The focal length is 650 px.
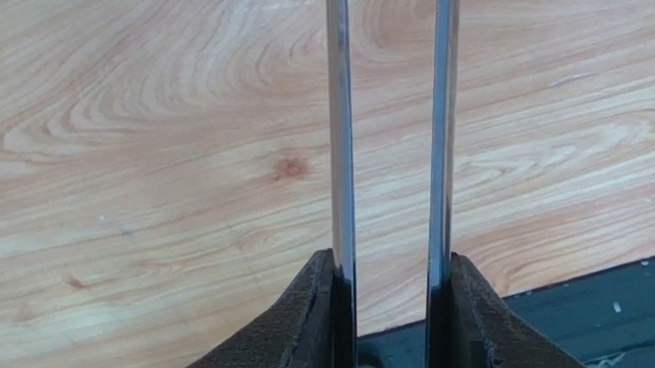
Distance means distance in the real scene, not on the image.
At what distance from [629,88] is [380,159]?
0.118 meters

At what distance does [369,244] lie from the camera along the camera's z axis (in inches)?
13.00

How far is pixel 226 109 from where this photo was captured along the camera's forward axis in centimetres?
29.1

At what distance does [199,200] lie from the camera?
318 mm

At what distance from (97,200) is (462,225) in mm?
177

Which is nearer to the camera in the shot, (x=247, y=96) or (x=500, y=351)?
(x=500, y=351)

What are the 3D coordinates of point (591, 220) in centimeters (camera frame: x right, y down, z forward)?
(13.5, 1.9, 32.0)

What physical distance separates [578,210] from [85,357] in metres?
0.281

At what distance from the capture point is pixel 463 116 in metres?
0.289

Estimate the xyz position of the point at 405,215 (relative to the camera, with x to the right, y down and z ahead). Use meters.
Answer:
(0.039, 0.016, 0.320)

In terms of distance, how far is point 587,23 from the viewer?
10.40 inches

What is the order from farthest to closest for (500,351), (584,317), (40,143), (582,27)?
(584,317)
(40,143)
(582,27)
(500,351)

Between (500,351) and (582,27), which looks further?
(582,27)

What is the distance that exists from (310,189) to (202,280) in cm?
8.0

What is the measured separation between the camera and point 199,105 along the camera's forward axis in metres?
0.290

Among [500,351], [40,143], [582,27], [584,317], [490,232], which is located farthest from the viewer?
[584,317]

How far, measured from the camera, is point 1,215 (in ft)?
1.065

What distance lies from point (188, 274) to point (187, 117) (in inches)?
3.60

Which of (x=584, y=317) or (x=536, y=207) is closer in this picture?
(x=536, y=207)

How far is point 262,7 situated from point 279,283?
147mm

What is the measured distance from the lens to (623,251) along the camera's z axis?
330mm

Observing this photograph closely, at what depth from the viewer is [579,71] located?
276 millimetres

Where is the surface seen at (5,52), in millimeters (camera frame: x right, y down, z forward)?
(-131, -54, 279)
